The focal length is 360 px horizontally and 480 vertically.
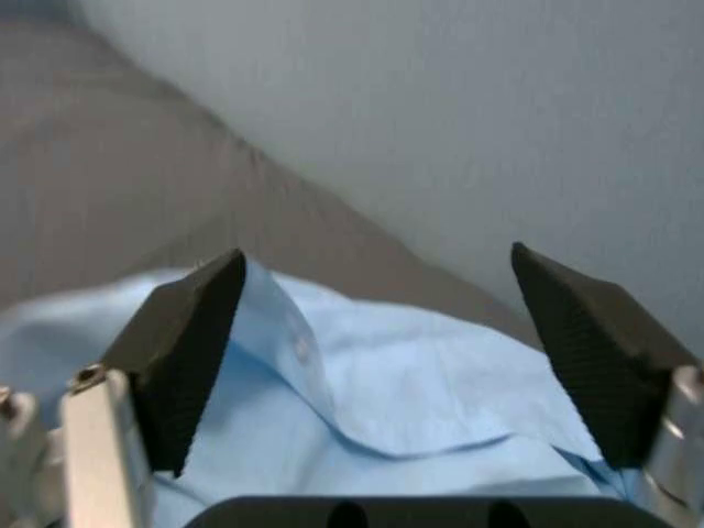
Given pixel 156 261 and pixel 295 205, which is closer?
pixel 156 261

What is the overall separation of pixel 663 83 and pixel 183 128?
700 millimetres

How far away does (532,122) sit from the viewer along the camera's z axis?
0.413 metres

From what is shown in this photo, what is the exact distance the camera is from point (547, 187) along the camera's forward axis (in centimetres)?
42.3

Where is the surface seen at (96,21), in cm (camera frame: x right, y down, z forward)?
(-73.6, -53.3, 102.6)

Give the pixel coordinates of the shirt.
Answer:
(418,406)

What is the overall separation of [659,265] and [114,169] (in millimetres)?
708

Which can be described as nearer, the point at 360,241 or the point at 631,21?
the point at 631,21

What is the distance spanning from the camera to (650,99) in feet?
1.129

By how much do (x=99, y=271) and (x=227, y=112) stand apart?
0.448 meters

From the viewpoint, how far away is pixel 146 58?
91.0cm

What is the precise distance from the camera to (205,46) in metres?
0.746

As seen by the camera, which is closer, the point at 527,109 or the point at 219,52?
the point at 527,109

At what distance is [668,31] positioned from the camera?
1.063 feet

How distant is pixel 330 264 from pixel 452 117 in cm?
22.1

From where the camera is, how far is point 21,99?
1.966 feet

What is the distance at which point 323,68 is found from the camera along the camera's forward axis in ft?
1.887

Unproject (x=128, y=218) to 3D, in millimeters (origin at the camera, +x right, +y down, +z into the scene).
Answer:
(-288, -46, 462)
